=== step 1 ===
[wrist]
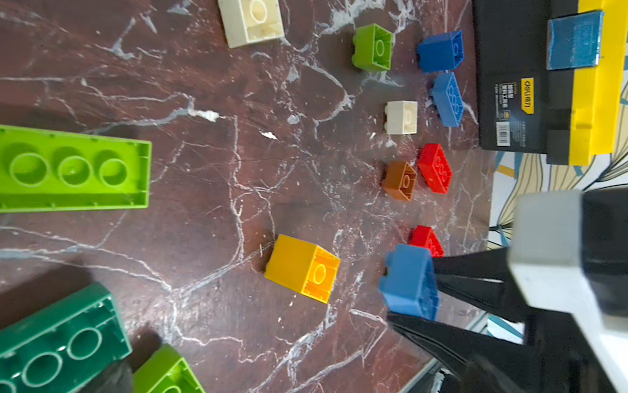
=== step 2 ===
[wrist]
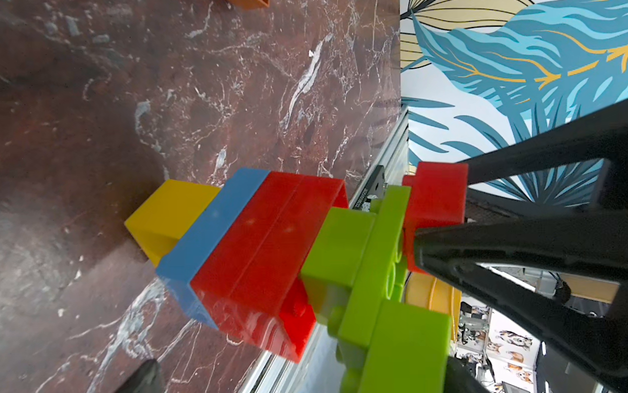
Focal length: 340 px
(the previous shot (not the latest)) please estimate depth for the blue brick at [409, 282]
around 19 cm
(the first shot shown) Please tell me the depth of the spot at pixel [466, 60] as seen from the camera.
around 54 cm
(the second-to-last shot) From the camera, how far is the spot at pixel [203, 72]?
around 20 cm
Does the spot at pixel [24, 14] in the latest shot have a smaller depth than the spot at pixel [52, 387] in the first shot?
yes
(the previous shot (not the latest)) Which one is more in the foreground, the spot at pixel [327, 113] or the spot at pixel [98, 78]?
the spot at pixel [98, 78]
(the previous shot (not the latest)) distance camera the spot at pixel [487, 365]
around 9 cm
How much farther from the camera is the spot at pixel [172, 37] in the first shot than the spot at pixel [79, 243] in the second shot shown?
4 cm
